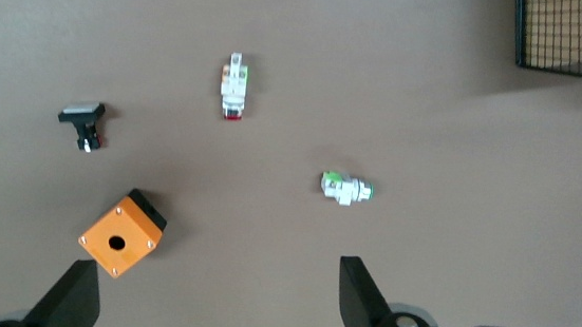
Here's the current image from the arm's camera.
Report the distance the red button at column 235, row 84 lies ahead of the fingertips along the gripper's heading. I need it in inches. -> 13.5 in
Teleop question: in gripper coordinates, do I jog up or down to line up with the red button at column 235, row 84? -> up
